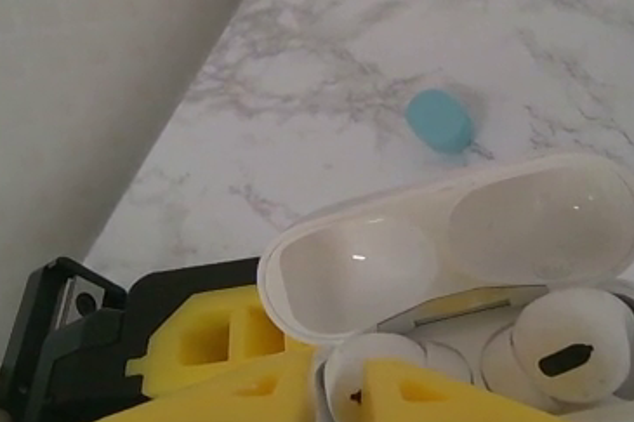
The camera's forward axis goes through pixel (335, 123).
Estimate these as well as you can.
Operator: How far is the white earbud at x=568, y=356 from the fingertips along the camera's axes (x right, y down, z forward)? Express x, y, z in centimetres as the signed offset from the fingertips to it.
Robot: 3.2, -0.3, 0.2
